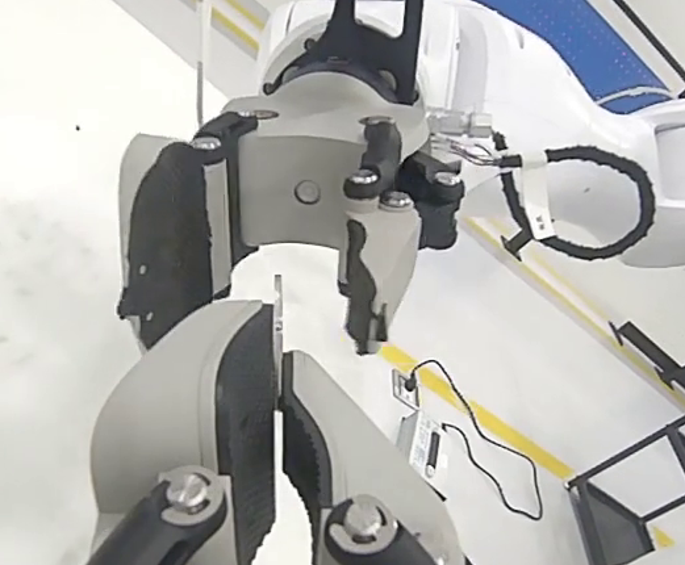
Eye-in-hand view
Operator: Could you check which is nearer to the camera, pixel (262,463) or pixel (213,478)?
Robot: pixel (213,478)
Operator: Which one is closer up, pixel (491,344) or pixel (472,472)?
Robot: pixel (472,472)
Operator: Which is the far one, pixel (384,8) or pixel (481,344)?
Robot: pixel (481,344)
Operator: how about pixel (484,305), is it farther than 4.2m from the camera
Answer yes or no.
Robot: no
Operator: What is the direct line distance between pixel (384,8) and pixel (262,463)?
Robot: 0.20m
